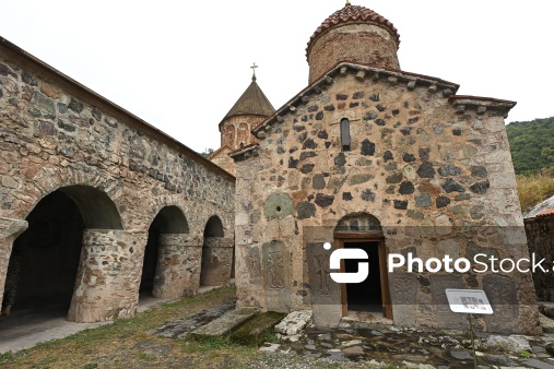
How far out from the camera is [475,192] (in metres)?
5.42

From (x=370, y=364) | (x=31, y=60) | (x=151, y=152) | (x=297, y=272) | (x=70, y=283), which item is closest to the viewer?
(x=370, y=364)

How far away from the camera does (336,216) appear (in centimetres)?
619

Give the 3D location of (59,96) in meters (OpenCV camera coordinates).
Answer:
(-3.86, -1.56, 5.29)

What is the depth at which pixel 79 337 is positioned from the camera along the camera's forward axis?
5035mm

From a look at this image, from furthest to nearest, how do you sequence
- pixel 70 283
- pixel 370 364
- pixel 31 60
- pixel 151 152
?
1. pixel 70 283
2. pixel 151 152
3. pixel 31 60
4. pixel 370 364

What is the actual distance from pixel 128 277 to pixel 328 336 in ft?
14.4

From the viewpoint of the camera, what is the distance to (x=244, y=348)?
4416mm

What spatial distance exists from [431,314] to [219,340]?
3.74m

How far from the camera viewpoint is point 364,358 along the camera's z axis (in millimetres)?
3968

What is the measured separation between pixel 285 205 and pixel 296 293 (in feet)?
6.09

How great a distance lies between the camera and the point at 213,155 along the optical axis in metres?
19.1

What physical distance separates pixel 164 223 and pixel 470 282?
777 centimetres

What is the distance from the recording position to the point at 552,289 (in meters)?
7.41

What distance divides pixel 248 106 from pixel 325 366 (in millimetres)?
18546

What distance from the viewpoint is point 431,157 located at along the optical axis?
19.0ft

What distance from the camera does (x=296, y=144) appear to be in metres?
6.85

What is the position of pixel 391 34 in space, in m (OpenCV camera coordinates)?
(3.75, -4.91, 9.77)

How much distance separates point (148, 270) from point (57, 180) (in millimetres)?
8313

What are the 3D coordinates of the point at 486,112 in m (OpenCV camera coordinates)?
(3.92, -1.34, 5.59)

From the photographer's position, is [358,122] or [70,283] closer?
[358,122]

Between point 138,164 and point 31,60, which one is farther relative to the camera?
point 138,164
